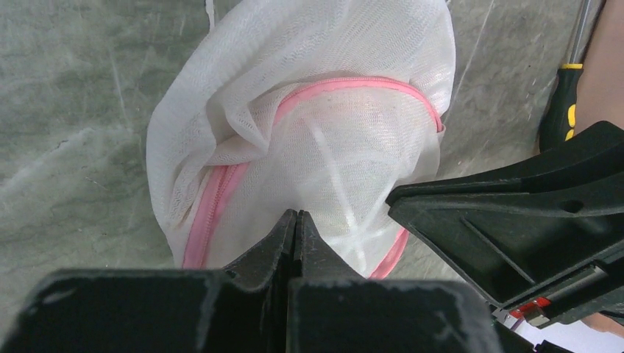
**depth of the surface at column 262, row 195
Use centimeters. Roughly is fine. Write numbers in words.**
Thirteen centimetres

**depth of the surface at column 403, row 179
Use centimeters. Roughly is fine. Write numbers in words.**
Seventeen centimetres

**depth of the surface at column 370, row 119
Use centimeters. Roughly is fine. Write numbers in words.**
Fifteen centimetres

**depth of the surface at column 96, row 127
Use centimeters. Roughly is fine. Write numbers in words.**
Eleven centimetres

